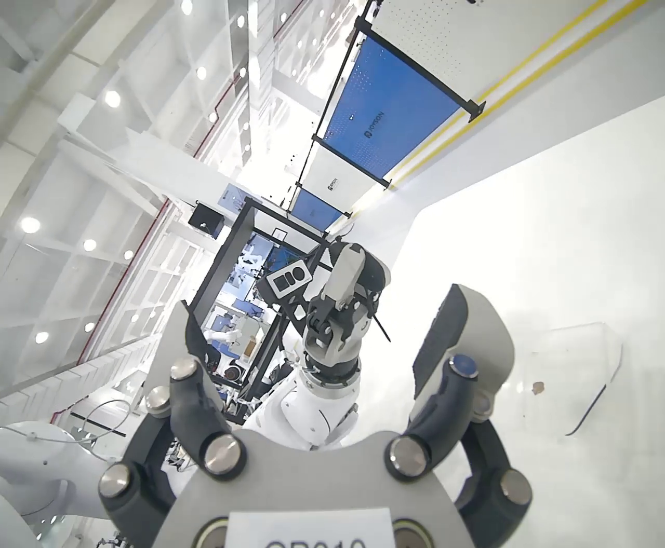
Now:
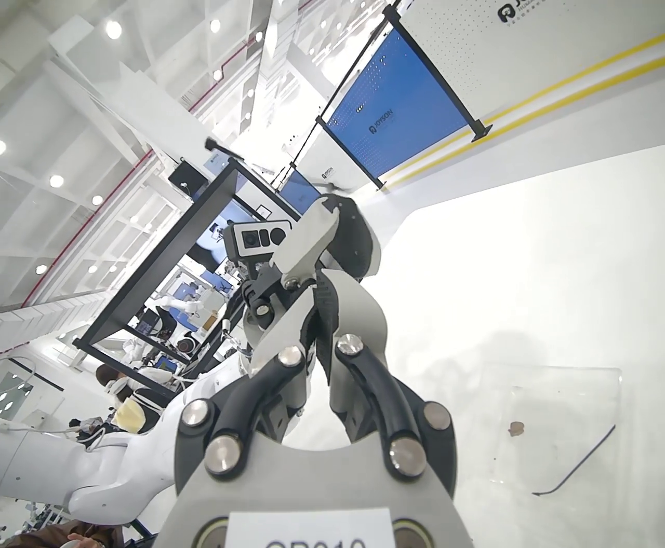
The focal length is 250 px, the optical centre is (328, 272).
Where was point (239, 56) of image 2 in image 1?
[228, 95]
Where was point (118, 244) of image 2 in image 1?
[154, 291]
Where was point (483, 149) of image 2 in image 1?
[482, 128]
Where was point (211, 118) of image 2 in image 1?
[214, 158]
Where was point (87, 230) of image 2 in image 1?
[124, 283]
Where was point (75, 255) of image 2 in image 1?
[117, 308]
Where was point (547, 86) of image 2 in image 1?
[529, 53]
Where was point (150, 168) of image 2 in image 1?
[170, 216]
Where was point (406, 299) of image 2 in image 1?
[429, 294]
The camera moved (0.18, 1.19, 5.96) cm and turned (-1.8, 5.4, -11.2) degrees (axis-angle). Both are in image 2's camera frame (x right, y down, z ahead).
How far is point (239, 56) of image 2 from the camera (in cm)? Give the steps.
Match in image 1: (228, 95)
Lens distortion: too large to triangulate
Estimated depth ≈ 349.6 cm
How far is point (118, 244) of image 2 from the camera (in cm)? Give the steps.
Match in image 1: (154, 291)
Lens distortion: too large to triangulate
Estimated depth ≈ 404.6 cm
